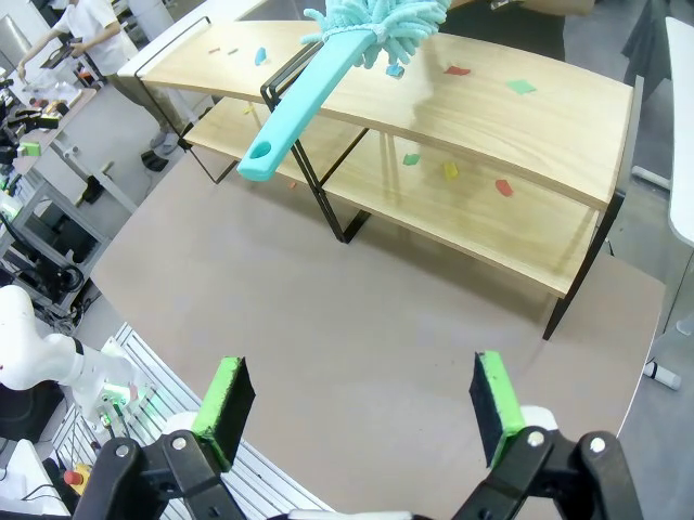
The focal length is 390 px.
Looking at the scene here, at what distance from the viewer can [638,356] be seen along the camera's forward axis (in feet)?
1.624

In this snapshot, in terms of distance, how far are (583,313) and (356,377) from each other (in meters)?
0.387

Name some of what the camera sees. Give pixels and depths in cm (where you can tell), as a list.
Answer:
- duster handle (309, 96)
- shelves (488, 113): 35.7 cm

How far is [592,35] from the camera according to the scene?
2086 mm

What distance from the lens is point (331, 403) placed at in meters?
0.605

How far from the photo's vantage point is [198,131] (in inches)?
30.98

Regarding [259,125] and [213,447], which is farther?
[259,125]

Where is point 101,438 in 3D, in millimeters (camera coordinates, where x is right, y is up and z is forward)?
(-633, -434, 801)

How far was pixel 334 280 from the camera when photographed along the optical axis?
0.711m

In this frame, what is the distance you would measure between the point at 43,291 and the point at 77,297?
0.238 metres

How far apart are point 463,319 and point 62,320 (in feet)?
7.666

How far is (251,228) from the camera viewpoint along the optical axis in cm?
82.8

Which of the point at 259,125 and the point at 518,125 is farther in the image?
the point at 259,125

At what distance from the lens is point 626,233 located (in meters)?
1.473

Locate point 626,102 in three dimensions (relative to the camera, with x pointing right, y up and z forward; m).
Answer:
(0.298, 0.179, 0.321)

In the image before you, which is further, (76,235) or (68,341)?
(76,235)

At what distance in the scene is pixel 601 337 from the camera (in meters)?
0.530

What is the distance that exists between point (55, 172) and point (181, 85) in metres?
3.529
